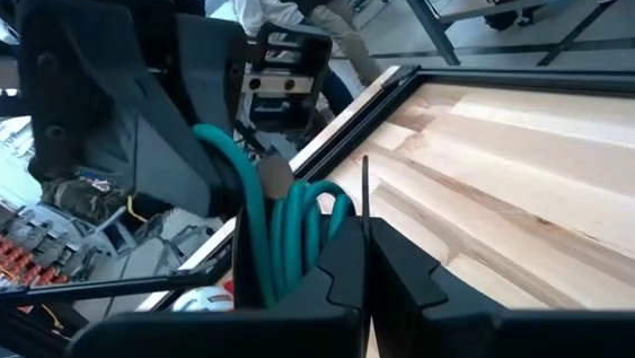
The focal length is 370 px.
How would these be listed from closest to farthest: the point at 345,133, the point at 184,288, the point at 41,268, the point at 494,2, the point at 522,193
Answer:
the point at 522,193
the point at 184,288
the point at 345,133
the point at 494,2
the point at 41,268

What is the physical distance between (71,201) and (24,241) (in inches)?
59.63

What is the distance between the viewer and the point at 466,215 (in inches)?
13.70

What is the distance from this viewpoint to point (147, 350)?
0.114ft

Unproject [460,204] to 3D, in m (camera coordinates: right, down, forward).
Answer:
(0.146, 0.026, 0.363)

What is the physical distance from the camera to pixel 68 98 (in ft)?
0.385

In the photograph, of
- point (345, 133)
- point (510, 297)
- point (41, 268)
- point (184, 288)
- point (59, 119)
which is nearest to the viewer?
point (59, 119)

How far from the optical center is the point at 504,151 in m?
0.372

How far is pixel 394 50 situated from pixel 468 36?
95.8 centimetres

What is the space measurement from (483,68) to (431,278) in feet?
1.660

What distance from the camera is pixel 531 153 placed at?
34.5 cm

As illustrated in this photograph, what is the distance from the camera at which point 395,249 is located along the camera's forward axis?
0.261ft

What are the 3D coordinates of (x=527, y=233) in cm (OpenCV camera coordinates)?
(17.2, 4.4, 29.0)

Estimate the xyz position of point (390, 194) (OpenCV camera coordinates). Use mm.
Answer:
(94, 20, 459)

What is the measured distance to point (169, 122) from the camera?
10.3 cm

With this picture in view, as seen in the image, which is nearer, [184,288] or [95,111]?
[95,111]

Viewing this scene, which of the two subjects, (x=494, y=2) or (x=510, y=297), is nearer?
(x=510, y=297)

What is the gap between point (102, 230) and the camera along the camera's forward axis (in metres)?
3.028

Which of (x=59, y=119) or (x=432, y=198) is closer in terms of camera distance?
(x=59, y=119)

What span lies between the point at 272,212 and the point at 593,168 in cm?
30.0

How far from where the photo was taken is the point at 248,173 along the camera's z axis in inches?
3.99

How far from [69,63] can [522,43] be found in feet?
7.655

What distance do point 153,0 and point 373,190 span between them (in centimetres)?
39.2
